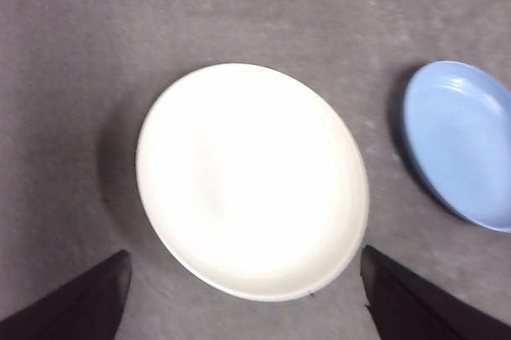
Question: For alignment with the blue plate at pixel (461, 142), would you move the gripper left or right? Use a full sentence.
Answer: In this image, the blue plate at pixel (461, 142) sits on the gripper's right.

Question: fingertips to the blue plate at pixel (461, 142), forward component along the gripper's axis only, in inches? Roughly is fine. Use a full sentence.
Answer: For the fingertips to be even with the blue plate at pixel (461, 142), the arm must advance 13 in.

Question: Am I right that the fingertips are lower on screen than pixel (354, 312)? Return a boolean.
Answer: False.

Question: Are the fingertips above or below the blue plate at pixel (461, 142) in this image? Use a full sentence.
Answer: In the image, the fingertips are below the blue plate at pixel (461, 142).

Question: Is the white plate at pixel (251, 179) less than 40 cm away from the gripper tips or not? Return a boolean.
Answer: True

